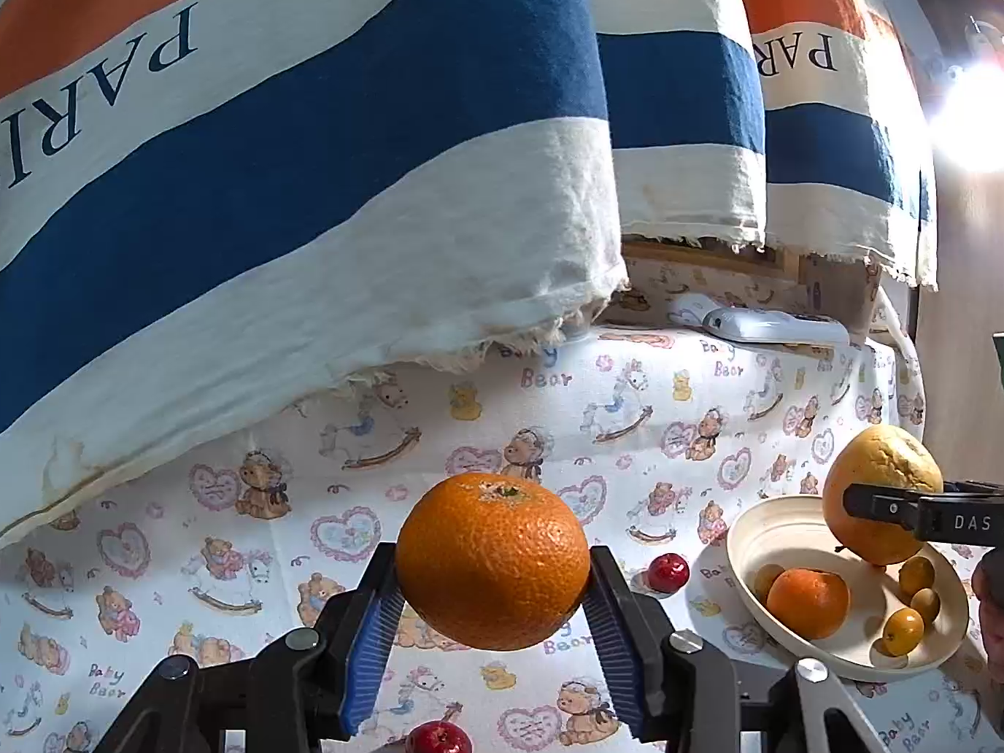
Weighing the plate against the small red fruit at (436, 746) for camera distance, the nearer is the small red fruit.
From the image, the width of the orange at (492, 555) is estimated at 4.5 cm.
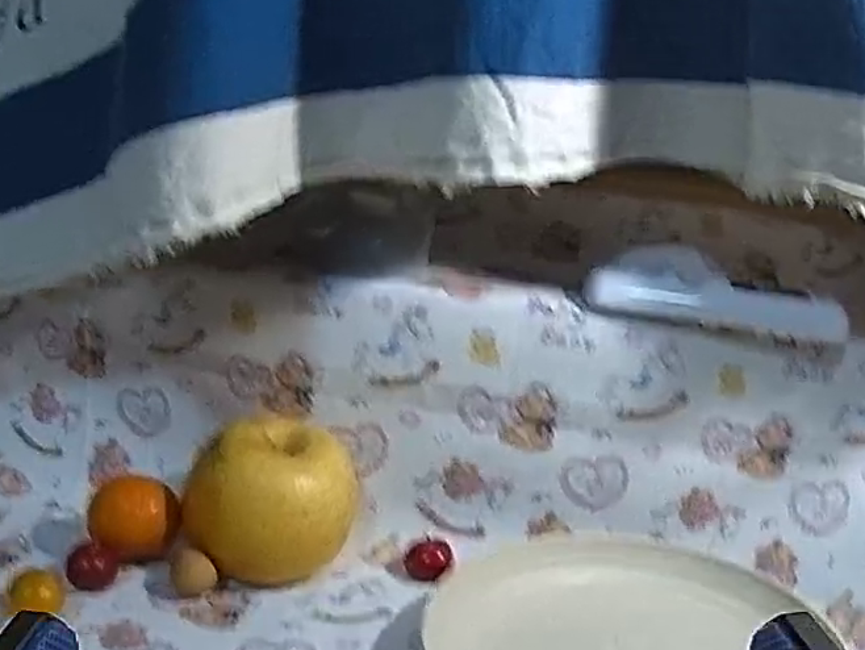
From the image, the width of the big yellow fruit at (272, 496) is estimated at 8.2 cm.
